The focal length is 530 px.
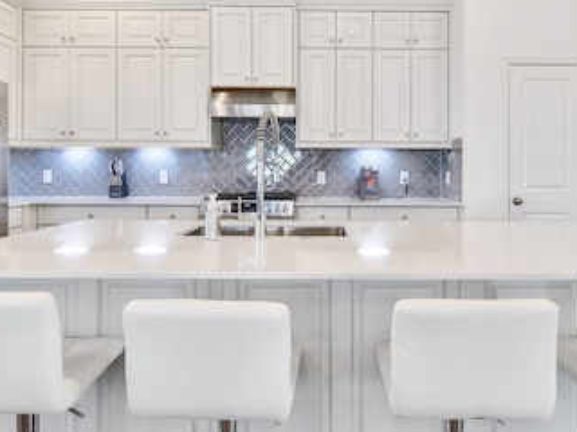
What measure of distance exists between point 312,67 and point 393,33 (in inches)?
28.7

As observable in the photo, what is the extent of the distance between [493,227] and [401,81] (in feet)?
6.75

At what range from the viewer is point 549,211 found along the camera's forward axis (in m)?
3.89

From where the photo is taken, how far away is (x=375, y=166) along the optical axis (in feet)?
15.3

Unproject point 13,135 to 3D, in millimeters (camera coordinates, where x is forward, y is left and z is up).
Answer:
(4539, 2257, 685)

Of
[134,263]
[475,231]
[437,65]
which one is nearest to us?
[134,263]

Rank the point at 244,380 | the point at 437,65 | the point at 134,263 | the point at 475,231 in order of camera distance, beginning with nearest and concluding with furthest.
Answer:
1. the point at 244,380
2. the point at 134,263
3. the point at 475,231
4. the point at 437,65

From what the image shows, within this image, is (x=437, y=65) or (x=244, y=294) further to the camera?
(x=437, y=65)

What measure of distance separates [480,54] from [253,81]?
1804 millimetres

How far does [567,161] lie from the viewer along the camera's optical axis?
3847 mm

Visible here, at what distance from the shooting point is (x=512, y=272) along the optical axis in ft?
4.93

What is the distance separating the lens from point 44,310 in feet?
4.66

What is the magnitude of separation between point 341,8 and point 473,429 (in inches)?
134

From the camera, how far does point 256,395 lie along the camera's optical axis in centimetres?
140

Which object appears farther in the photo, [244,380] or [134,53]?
[134,53]

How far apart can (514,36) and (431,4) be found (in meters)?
0.78

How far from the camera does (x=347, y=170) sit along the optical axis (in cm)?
469

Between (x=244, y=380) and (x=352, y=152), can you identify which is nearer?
(x=244, y=380)

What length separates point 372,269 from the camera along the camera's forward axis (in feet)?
5.18

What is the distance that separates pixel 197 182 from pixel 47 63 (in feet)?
5.17

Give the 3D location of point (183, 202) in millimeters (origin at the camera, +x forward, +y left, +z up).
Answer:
(4356, 830, 127)

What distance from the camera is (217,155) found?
15.7ft

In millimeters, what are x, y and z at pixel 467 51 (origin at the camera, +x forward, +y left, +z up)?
(3801, -1348, 1238)
